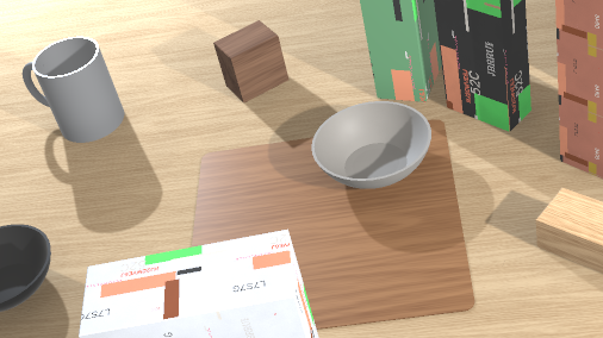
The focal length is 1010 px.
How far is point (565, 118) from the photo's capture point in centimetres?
99.2

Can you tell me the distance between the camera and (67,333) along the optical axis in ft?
3.25

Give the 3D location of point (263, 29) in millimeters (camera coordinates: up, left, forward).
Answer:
(168, 45, 1202)

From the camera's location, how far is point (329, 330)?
930 mm

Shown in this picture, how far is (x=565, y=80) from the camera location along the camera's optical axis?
0.96 metres

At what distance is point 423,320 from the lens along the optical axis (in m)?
0.92

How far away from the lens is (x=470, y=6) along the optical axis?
100.8 cm

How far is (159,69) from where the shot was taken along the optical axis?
1303 mm

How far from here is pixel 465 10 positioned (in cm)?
101.6

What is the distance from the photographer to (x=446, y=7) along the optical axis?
40.69 inches
